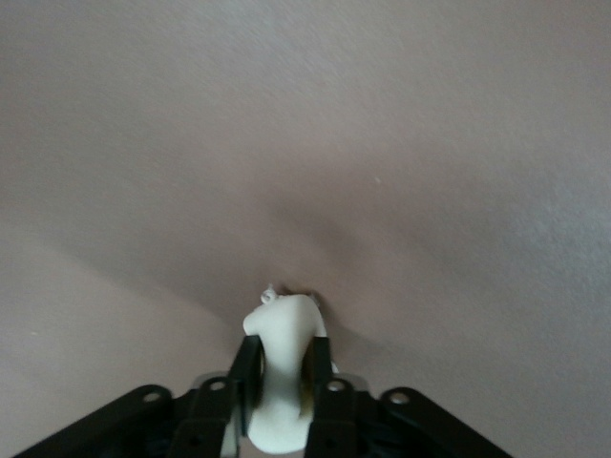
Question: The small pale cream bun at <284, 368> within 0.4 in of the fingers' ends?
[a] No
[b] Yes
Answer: a

